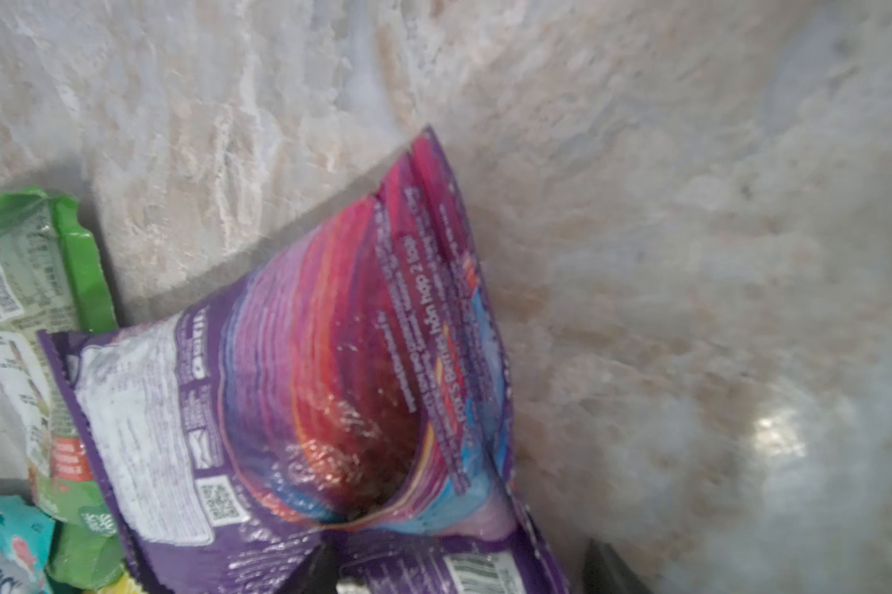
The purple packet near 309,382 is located 55 mm from the end effector's fingertips.
